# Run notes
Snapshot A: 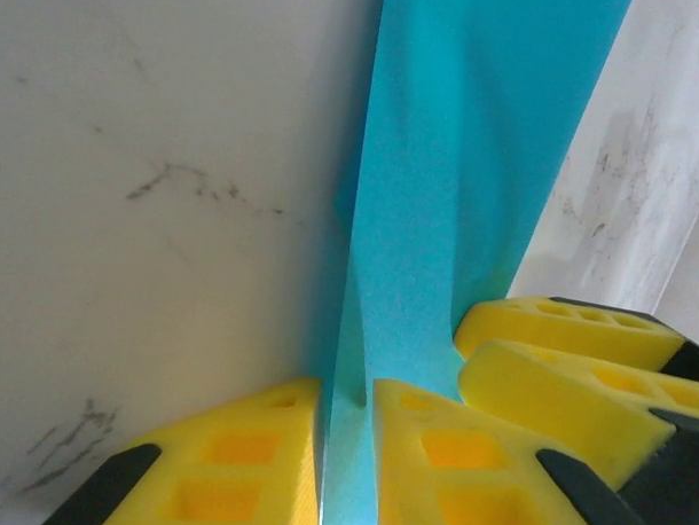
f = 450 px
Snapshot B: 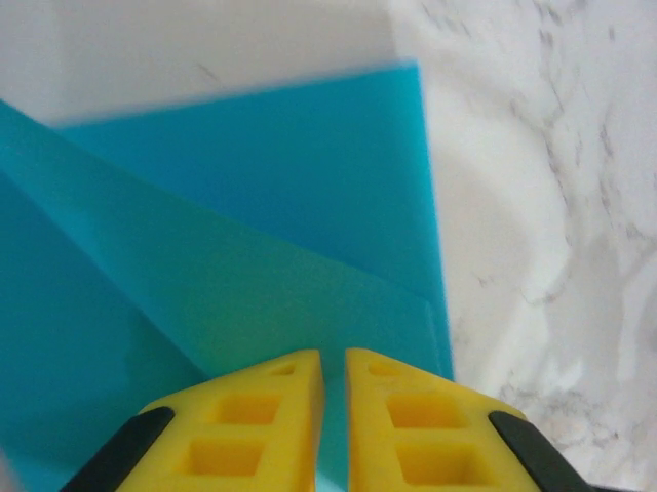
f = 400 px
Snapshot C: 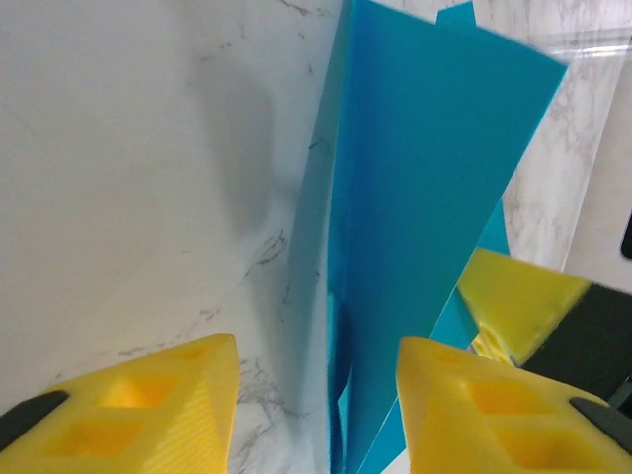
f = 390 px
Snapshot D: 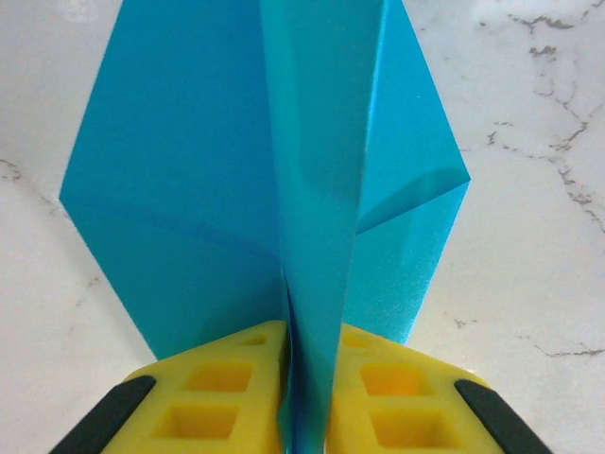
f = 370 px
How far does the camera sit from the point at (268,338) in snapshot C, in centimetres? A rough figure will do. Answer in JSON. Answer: {"answer_cm": 13}
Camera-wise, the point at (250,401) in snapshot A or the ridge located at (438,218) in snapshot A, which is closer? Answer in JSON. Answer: {"answer": "point at (250,401) in snapshot A"}
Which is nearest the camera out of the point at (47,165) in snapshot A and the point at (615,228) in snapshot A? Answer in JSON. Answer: {"answer": "point at (47,165) in snapshot A"}
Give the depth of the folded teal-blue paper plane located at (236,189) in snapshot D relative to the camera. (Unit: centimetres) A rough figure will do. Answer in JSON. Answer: {"answer_cm": 9}
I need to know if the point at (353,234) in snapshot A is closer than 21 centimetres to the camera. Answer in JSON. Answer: {"answer": true}
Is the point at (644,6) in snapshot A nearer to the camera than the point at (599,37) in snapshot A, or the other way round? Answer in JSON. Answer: {"answer": "point at (599,37) in snapshot A"}
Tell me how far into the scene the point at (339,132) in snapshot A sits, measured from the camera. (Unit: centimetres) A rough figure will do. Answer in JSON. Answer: {"answer_cm": 7}
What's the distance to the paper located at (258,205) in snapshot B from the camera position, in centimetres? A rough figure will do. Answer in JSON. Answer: {"answer_cm": 8}
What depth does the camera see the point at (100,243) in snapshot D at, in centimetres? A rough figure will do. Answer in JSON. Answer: {"answer_cm": 9}
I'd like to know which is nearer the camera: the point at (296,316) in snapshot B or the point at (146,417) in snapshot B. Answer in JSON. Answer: {"answer": "point at (146,417) in snapshot B"}
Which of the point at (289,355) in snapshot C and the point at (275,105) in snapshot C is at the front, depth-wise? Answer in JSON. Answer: {"answer": "point at (275,105) in snapshot C"}
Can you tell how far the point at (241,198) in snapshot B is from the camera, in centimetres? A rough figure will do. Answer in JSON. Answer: {"answer_cm": 8}
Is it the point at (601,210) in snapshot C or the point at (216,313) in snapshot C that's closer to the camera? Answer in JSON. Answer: {"answer": "point at (216,313) in snapshot C"}
